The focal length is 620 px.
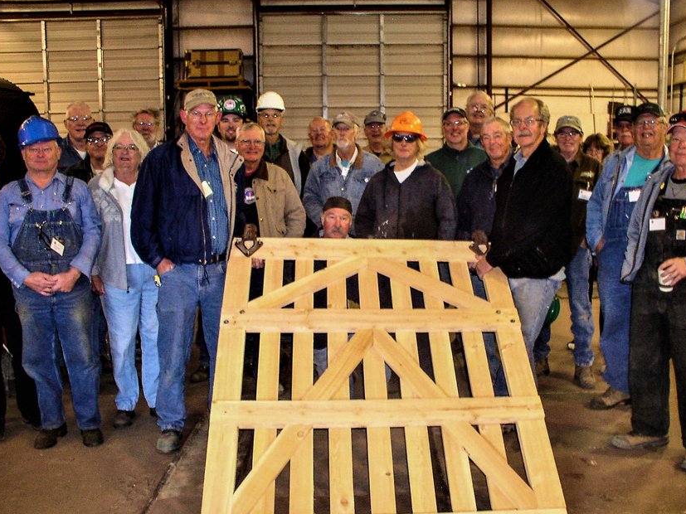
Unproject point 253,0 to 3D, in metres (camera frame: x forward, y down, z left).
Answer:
(13.13, -5.47, 1.91)

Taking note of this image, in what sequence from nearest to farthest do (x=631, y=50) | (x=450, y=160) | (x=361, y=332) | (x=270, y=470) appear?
(x=270, y=470) → (x=361, y=332) → (x=450, y=160) → (x=631, y=50)

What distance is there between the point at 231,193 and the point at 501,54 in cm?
1189

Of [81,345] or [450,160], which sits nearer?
[81,345]

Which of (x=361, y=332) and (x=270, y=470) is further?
(x=361, y=332)

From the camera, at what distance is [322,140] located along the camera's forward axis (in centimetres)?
603

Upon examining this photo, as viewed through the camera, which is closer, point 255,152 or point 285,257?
point 285,257

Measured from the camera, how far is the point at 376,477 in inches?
115

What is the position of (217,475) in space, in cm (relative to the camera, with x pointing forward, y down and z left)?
(285, 99, 57)

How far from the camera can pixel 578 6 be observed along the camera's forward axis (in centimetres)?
1417

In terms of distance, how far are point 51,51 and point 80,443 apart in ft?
39.3

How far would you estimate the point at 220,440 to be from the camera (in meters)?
2.97

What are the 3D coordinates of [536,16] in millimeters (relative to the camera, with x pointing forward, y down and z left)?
(14156, -5563, -4477)

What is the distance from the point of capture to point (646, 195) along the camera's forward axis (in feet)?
12.5

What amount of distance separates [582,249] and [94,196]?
3.91 m

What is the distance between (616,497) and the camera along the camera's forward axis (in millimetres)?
3391

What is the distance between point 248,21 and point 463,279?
1176 centimetres

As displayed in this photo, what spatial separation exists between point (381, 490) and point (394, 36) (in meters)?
12.0

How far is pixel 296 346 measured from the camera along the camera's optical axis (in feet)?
11.1

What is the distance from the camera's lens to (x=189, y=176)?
3.87 m

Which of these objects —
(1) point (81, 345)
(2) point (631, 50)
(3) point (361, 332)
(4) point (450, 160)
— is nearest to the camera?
(3) point (361, 332)

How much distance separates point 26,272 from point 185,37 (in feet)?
37.2

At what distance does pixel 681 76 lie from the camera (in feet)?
45.8
